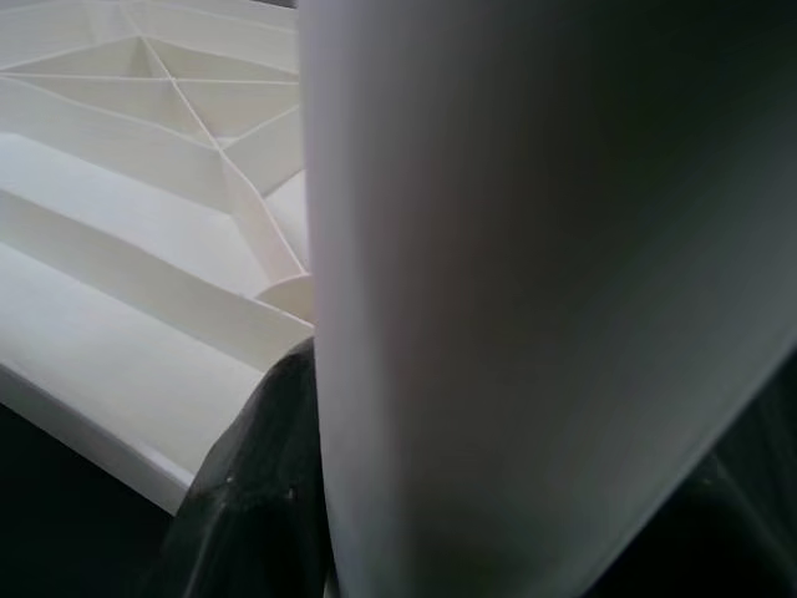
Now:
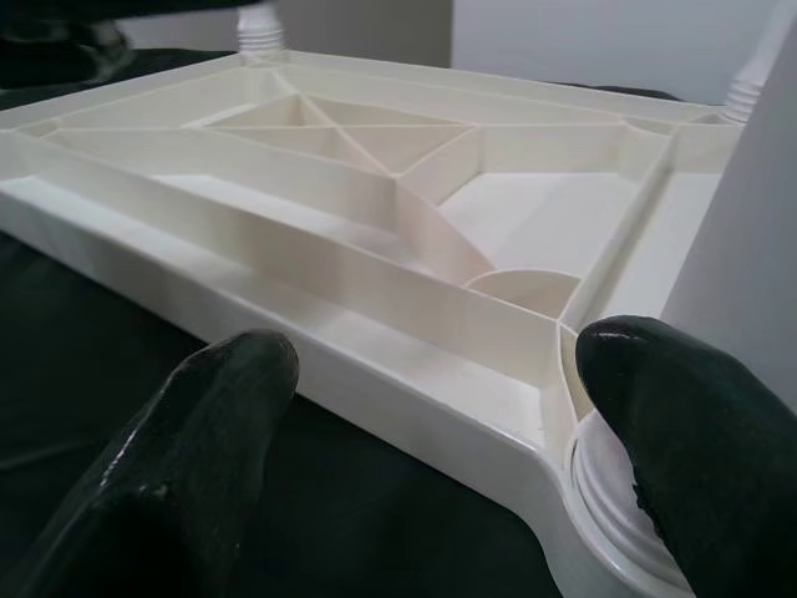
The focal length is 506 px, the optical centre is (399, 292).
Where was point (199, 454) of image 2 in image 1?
on the gripper
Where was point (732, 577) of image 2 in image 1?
on the gripper
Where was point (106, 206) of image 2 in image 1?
out of view
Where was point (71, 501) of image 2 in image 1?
on the gripper
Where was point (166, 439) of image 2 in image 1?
on the gripper
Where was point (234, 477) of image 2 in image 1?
on the gripper
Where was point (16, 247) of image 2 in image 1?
out of view
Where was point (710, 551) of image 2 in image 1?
on the gripper
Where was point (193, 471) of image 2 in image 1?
on the gripper
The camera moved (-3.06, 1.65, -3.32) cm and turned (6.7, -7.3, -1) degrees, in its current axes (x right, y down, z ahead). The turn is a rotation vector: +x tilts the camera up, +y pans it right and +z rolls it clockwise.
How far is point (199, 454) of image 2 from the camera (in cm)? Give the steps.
Match in image 1: it moves with the camera, so can't triangulate
Depth ≈ 6.1 cm
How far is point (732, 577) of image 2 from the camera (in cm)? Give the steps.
Match in image 1: it moves with the camera, so can't triangulate
Depth ≈ 6.1 cm
